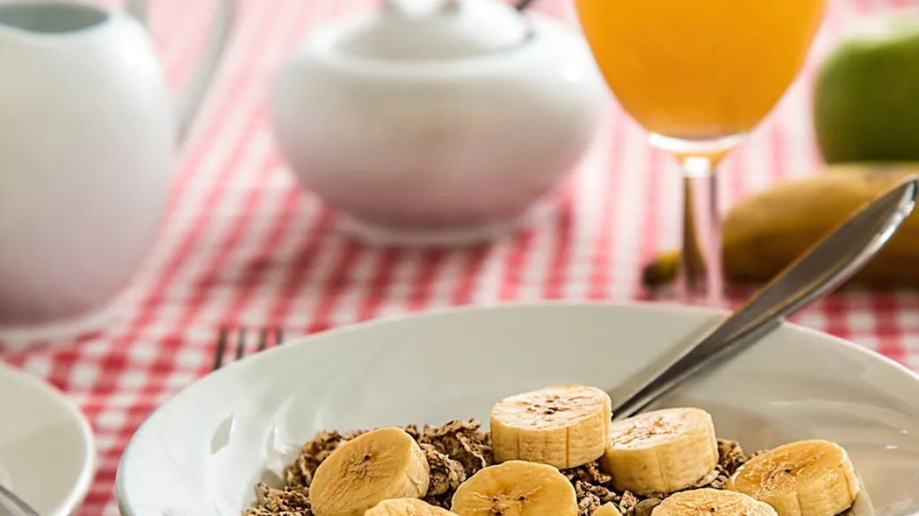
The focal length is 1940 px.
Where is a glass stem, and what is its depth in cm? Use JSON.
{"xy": [701, 235], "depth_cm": 71.5}
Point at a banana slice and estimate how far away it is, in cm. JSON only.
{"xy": [800, 483], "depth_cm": 49.1}
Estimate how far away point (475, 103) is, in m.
0.799
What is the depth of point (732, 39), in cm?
65.6
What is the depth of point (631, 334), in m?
0.583
